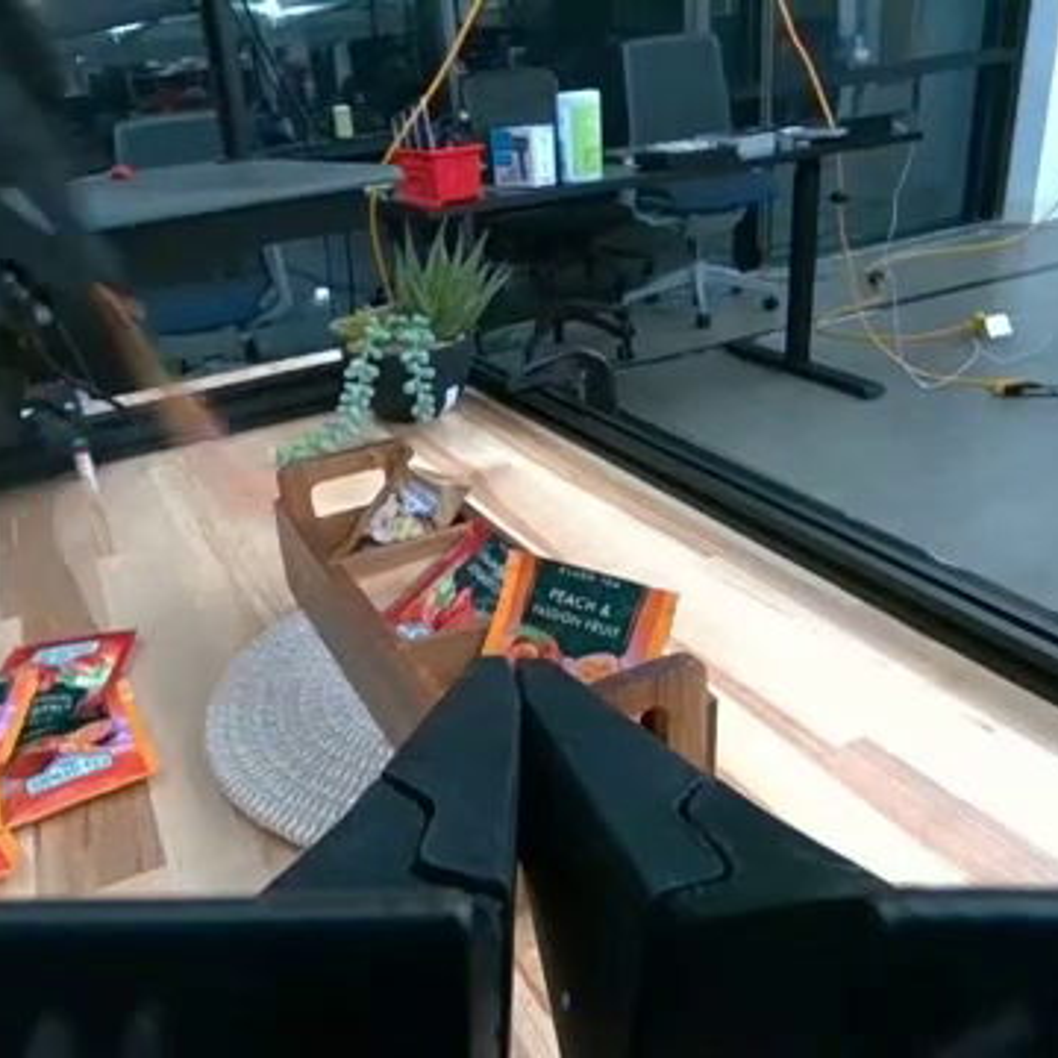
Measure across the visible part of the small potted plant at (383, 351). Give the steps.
Actual size ≈ 10.4 cm
Endpoints: (334, 330), (461, 385)
Apparent size = √((461 - 334)² + (385 - 330)²) = 138 px
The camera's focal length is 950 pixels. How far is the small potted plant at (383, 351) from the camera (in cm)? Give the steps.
Depth = focal length · actual size / apparent size = 950 · 10.4 / 138 = 71.6 cm
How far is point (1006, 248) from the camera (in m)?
4.574
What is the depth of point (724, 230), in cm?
431.7
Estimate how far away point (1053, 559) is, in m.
2.075
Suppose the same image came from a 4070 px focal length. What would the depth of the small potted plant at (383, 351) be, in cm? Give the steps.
Depth = focal length · actual size / apparent size = 4070 · 10.4 / 138 = 306.7 cm
